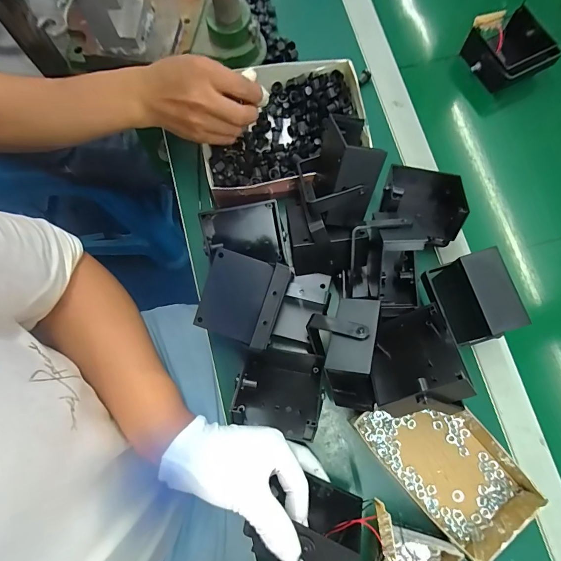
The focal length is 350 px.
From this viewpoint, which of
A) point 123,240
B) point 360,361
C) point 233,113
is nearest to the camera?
point 360,361

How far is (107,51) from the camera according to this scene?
0.47 metres

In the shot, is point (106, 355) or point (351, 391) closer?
point (106, 355)

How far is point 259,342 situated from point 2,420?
0.643 ft

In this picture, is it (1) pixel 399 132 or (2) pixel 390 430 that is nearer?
(2) pixel 390 430

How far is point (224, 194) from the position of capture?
0.43 m

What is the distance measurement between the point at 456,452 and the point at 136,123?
1.661ft

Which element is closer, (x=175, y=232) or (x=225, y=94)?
(x=225, y=94)

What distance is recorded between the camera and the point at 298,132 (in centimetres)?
47.0

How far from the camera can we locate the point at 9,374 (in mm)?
216

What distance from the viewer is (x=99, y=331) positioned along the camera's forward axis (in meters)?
0.32

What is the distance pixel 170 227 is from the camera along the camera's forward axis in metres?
1.05

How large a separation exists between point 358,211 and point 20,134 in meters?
0.37

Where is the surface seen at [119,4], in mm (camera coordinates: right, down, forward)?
(-176, -299, 415)

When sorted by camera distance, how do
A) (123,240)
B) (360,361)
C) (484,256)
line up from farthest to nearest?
(123,240) > (484,256) > (360,361)

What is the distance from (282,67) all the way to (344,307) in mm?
334

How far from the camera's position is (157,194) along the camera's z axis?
95.4 centimetres

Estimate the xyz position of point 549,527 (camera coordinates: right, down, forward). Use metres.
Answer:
(0.290, 0.267, 0.340)

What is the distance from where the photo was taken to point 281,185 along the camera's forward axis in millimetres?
430

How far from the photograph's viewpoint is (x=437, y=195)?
43.3cm

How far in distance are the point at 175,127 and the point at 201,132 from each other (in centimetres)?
3.1

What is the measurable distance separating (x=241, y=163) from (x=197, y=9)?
222 mm

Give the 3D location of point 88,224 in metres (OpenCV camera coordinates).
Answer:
(-0.534, -0.151, 1.005)
